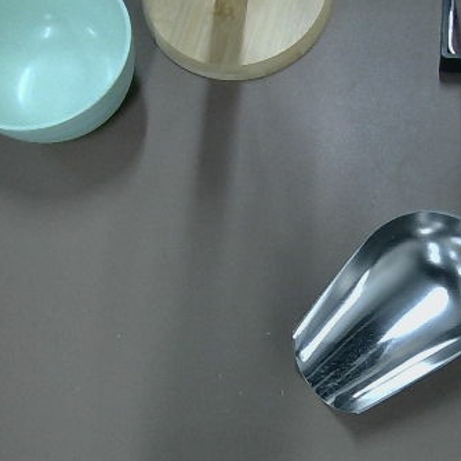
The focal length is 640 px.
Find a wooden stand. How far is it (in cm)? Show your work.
Pixel: (220, 32)
Opposite edges: (152, 33), (319, 33)
Apparent span = 319 - 152 = 167 px
Physical span ≈ 12.8 cm
Distance from the camera = focal length × physical span / apparent span = 640 × 12.8 / 167 = 49.1 cm
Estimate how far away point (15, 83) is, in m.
0.48
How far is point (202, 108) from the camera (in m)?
0.48
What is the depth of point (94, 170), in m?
0.47
